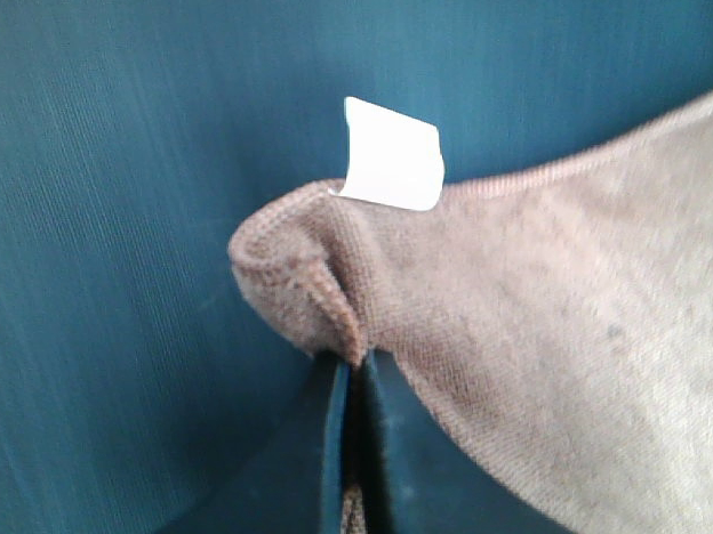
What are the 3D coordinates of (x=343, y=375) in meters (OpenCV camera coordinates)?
(-0.002, 0.020, 0.105)

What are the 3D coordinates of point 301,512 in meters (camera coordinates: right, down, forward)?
(-0.006, 0.028, 0.065)

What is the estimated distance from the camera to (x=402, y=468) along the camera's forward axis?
0.250ft

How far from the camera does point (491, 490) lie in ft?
0.23

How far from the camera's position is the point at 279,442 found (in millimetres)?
83

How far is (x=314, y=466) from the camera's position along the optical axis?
7.6 cm

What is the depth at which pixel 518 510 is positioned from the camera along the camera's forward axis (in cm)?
6.6

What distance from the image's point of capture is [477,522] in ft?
0.21

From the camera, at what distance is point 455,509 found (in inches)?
2.62

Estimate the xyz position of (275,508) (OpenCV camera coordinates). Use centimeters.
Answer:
(-0.9, 2.8, 6.6)

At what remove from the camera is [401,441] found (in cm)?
8.3

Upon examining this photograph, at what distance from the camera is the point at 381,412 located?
91mm
